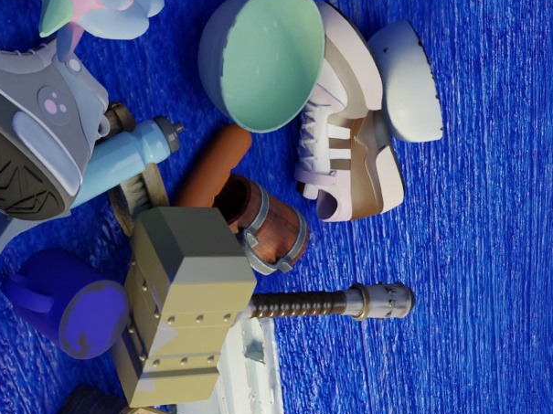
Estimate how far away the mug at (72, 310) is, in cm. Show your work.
Opposite edges: (23, 263), (118, 338)
True size ≈ 11.3 cm
Apparent size = √((118 - 23)² + (338 - 263)²) = 121 px
Focal length ≈ 840 px
Depth = focal length · true size / apparent size = 840 · 11.3 / 121 = 78.4 cm
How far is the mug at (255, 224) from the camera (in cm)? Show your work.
Opposite edges: (215, 197), (301, 256)
True size ≈ 11.7 cm
Apparent size = √((301 - 215)² + (256 - 197)²) = 104 px
Depth = focal length · true size / apparent size = 840 · 11.7 / 104 = 94.5 cm
